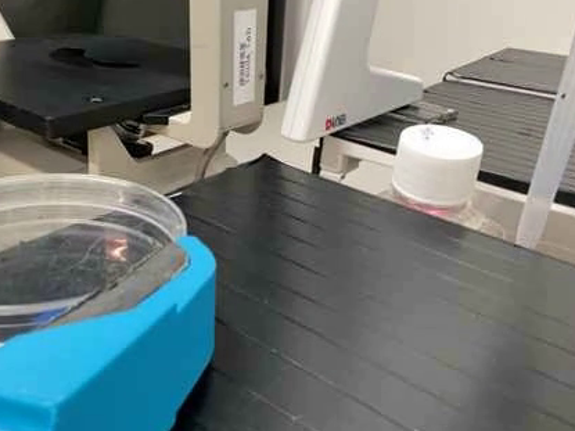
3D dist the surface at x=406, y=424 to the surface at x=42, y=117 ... 24.1 centimetres
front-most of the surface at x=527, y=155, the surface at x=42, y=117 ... the surface at x=42, y=117
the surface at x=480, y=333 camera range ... 20.1 centimetres
